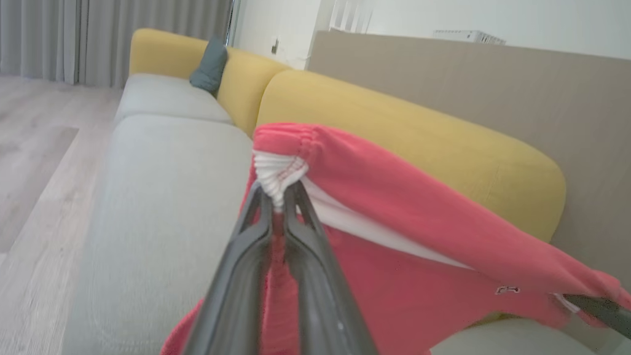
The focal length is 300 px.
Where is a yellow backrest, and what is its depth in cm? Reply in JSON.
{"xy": [482, 161], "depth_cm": 53.6}
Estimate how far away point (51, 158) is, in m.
1.474
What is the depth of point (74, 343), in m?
0.409
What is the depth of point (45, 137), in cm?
166.7
